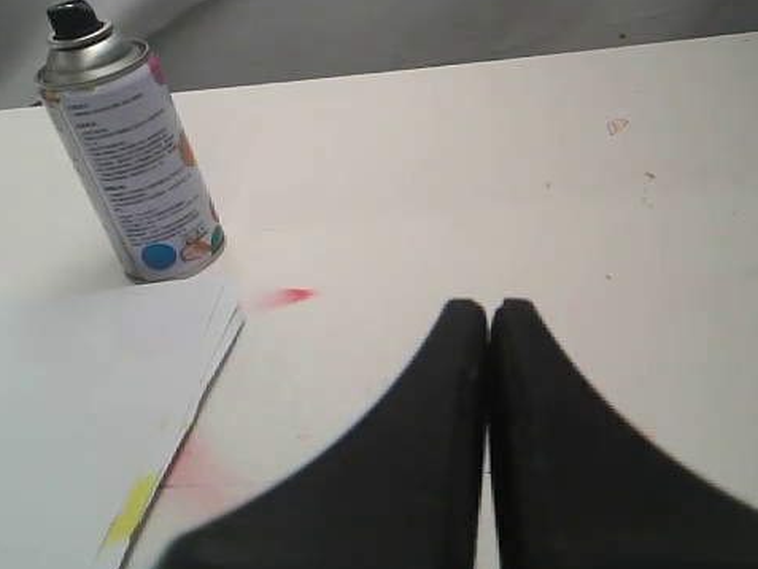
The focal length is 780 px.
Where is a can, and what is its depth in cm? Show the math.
Position in the image: (131, 154)
Edges: (61, 3), (193, 276)
Size in pixels = √((193 - 61)² + (276 - 3)²) = 303 px
True size ≈ 16.6 cm
Distance from the camera = focal length × true size / size in pixels = 780 × 16.6 / 303 = 42.7 cm
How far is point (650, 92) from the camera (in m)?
0.589
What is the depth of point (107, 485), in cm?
34.4
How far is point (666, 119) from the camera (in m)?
0.552
